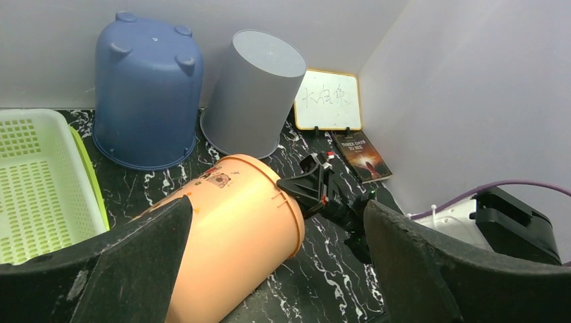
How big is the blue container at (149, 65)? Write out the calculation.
Actual span ≈ 32.8 cm
Opposite edges: (138, 170), (154, 20)
Span in pixels = √((154 - 138)² + (170 - 20)²) = 151 px
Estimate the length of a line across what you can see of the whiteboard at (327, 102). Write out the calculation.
Actual span ≈ 20.9 cm
Opposite edges: (327, 129), (328, 72)
Span in pixels = √((328 - 327)² + (129 - 72)²) = 57 px
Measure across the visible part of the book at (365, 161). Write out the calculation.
Actual span ≈ 19.7 cm
Opposite edges: (348, 135), (378, 180)
Span in pixels = √((378 - 348)² + (180 - 135)²) = 54 px
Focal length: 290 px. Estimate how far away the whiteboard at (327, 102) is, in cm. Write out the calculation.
Depth = focal length · actual span / span in pixels = 290 · 20.9 / 57 = 106.3 cm
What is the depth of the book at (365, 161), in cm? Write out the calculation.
Depth = focal length · actual span / span in pixels = 290 · 19.7 / 54 = 105.8 cm
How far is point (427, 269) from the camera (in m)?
0.082
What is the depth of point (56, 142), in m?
0.565
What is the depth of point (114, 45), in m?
0.501
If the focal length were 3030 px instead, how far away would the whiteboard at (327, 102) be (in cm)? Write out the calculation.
Depth = focal length · actual span / span in pixels = 3030 · 20.9 / 57 = 1111.0 cm
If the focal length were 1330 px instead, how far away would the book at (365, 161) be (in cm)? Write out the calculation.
Depth = focal length · actual span / span in pixels = 1330 · 19.7 / 54 = 485.2 cm
